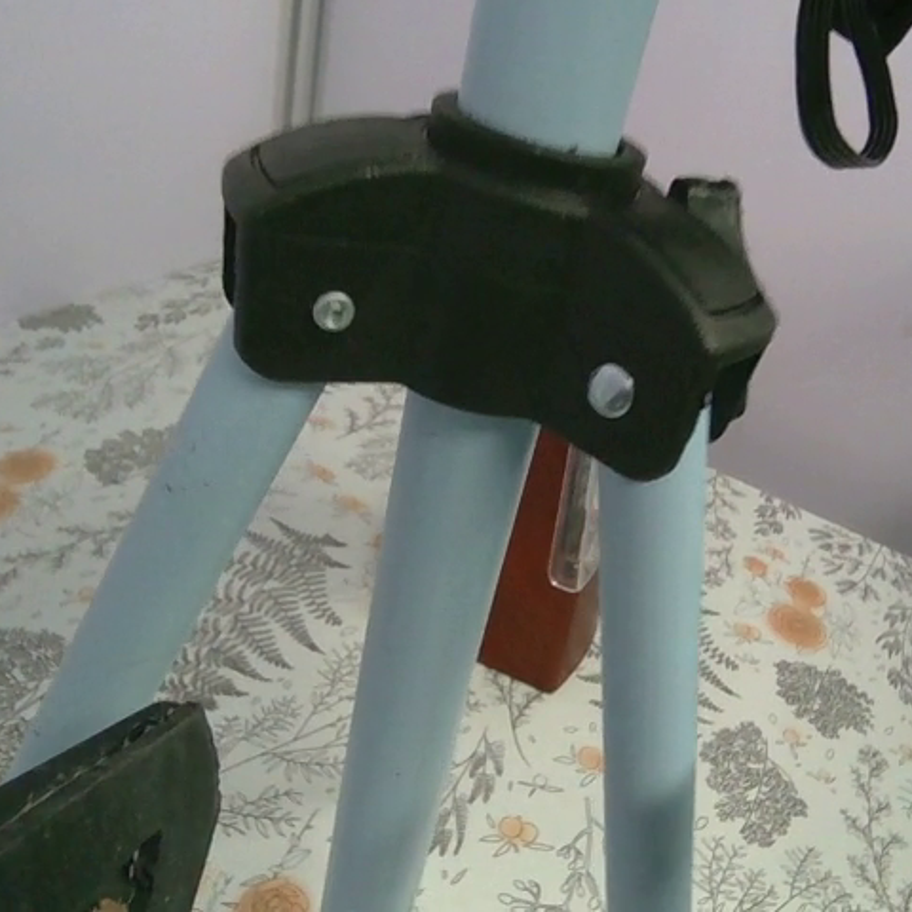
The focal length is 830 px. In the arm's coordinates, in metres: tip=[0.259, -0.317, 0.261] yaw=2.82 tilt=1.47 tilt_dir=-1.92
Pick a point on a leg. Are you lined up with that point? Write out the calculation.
Leg: at (242, 418)
Going straight down, the gripper lands: below the picture
Error right in the picture ~ -0.051 m
Error up in the picture ~ 0.025 m
Picture right, in the arm's axes = (cos(yaw), sin(yaw)) = (cos(2.82), sin(2.82)) = (-0.949, 0.316)
Picture up, in the arm's axes = (-sin(yaw), cos(yaw)) = (-0.316, -0.949)
Move = error right * picture right + error up * picture up = -0.051 * (-0.949, 0.316) + 0.025 * (-0.316, -0.949) = (0.040, -0.040) m
Target = tip + move = (0.259, -0.317) + (0.040, -0.040) = (0.299, -0.357) m
Length of the move = sqrt(0.040**2 + (-0.040)**2) = 0.057 m
Lined up (within 0.02 m)? 0.057 >= 0.02, so no
